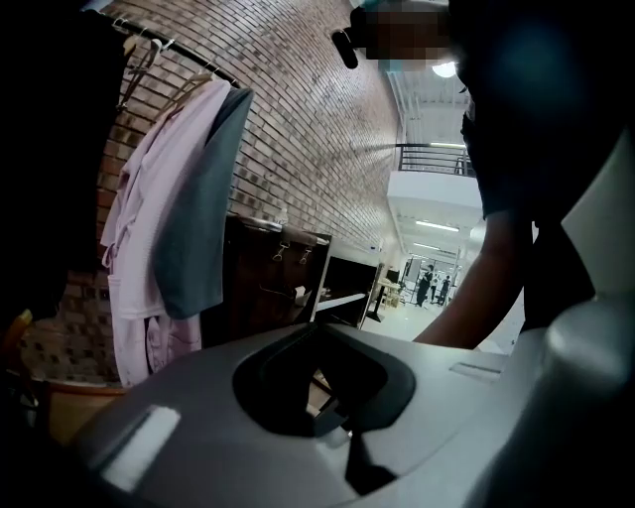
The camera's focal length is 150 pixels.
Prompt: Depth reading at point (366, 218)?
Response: 2.19 m

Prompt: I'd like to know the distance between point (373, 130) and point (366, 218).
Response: 1.37 m

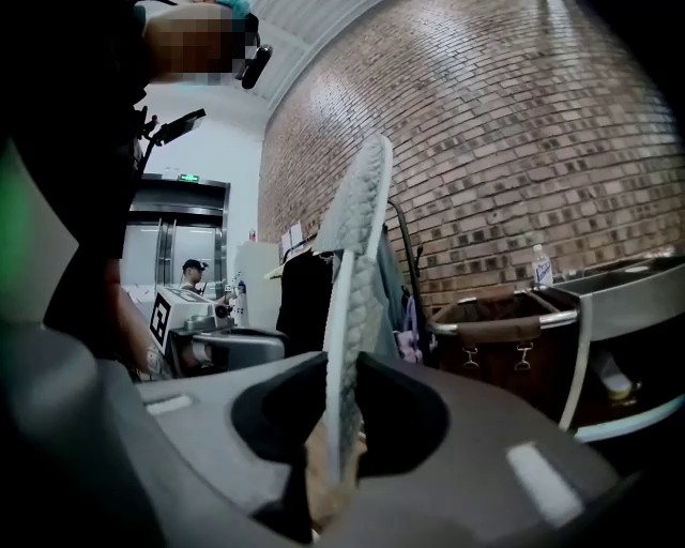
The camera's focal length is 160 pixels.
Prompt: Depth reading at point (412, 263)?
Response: 0.56 m

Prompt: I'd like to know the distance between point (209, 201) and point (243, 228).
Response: 0.80 m

